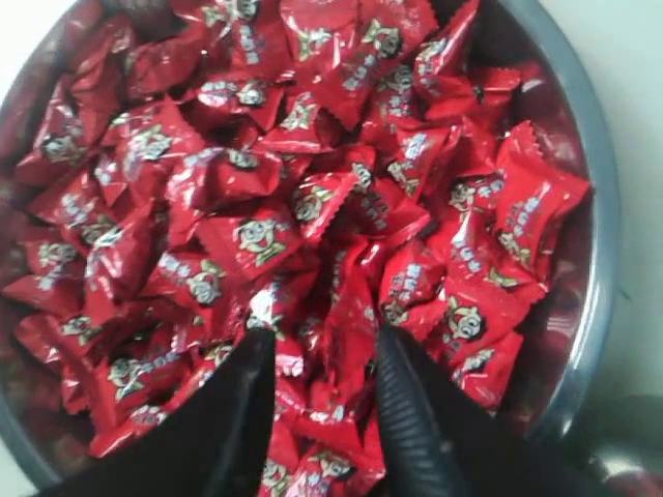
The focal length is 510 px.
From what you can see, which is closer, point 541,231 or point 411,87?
point 541,231

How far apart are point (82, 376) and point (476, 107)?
176mm

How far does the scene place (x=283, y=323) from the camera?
0.175 m

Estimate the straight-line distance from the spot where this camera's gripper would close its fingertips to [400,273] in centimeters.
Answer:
6.5

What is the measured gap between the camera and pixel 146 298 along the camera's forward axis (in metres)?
0.193

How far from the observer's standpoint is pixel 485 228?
0.584 ft

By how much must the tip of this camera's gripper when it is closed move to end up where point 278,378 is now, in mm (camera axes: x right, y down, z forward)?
(-17, 21, 56)

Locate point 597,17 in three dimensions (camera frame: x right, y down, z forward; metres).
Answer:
(0.098, -0.077, 0.189)

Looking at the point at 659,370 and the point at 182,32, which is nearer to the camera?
the point at 659,370

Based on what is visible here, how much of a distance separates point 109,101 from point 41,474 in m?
0.136

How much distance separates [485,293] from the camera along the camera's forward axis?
0.171 m

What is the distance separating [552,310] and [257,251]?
9.6cm

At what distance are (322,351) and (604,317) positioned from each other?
0.300 feet

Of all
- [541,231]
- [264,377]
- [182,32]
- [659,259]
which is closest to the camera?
[264,377]

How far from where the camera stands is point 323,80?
18.1cm

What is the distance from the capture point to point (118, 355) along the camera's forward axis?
0.200 m

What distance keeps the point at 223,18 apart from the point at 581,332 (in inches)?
6.48

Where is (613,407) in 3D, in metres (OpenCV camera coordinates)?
(0.093, 0.060, 0.170)

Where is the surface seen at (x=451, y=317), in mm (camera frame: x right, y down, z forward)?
(41, 31, 174)

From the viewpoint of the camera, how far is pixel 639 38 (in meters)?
0.186

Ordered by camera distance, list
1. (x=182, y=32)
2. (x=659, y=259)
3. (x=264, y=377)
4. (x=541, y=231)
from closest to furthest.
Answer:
(x=264, y=377), (x=541, y=231), (x=659, y=259), (x=182, y=32)

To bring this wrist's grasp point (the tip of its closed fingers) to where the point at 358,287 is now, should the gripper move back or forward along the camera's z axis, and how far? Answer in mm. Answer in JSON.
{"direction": "forward", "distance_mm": 61}

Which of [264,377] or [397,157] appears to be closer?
[264,377]

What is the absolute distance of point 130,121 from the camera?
0.196 metres

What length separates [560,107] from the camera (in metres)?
0.158

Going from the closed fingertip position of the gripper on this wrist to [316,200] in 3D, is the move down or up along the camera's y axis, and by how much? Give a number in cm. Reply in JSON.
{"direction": "up", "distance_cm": 4.1}

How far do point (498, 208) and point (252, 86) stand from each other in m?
0.104
